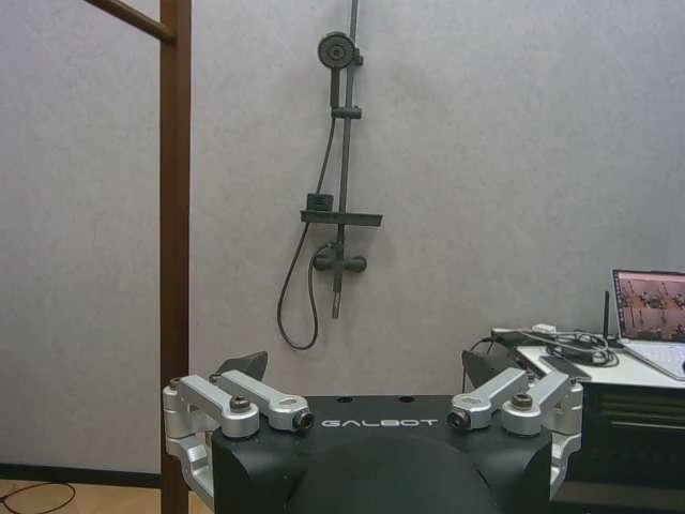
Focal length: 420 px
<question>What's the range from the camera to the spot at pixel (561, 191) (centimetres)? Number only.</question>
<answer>153</answer>
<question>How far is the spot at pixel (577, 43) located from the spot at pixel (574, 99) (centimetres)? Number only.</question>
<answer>19</answer>
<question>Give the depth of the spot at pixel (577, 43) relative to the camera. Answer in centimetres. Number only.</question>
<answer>148</answer>
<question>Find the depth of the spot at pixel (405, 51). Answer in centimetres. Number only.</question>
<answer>150</answer>
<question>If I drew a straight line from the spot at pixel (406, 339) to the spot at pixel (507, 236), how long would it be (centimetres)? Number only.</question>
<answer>54</answer>
